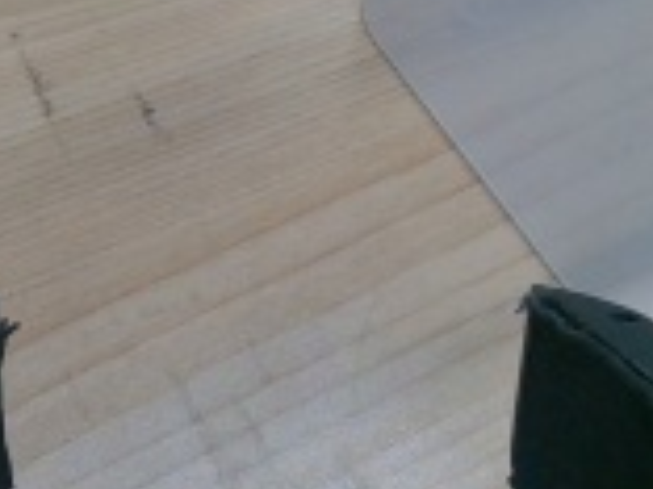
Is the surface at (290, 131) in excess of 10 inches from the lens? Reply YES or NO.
NO
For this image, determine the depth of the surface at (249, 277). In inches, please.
7.3 inches
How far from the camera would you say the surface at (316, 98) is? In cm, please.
21.3 centimeters
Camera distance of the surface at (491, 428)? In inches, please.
6.8 inches
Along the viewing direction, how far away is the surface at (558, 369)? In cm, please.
9.8 centimeters
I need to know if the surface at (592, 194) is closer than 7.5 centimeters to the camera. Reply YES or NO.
NO
